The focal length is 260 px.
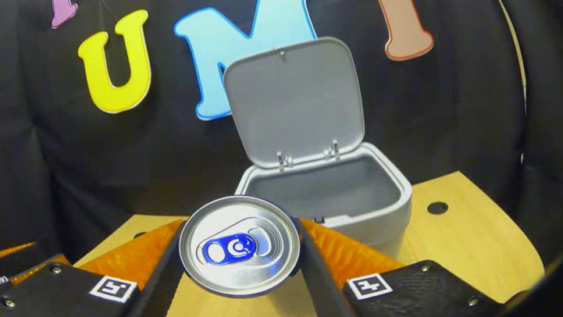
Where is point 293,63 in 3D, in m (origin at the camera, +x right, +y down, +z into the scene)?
(0.020, -0.143, 0.312)

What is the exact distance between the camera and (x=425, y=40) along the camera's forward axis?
477mm

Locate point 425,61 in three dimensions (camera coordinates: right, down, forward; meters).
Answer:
(0.373, -0.248, 0.505)

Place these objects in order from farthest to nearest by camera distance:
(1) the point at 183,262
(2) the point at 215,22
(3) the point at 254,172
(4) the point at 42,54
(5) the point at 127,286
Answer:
1. (4) the point at 42,54
2. (2) the point at 215,22
3. (3) the point at 254,172
4. (1) the point at 183,262
5. (5) the point at 127,286

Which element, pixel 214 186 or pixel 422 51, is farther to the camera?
pixel 214 186

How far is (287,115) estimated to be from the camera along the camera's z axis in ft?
1.150

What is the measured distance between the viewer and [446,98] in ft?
1.788

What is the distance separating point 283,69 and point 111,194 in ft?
2.729

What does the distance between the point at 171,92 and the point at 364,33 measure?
0.500 m

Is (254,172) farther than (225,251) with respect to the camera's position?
Yes

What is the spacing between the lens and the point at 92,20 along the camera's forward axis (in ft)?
1.610

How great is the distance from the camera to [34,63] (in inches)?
21.42

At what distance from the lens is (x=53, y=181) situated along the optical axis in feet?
2.269

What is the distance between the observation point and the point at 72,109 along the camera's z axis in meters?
0.607

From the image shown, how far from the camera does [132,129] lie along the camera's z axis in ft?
2.037

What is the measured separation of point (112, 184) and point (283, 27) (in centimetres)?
79.1

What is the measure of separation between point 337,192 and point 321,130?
118 mm

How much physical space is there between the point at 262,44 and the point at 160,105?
325 millimetres

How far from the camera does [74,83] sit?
570mm

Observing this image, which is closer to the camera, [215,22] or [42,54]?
[215,22]

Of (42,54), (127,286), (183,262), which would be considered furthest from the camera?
(42,54)

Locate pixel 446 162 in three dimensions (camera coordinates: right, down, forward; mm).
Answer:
(493, 37, 628)

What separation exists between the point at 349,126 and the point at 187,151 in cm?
44.4
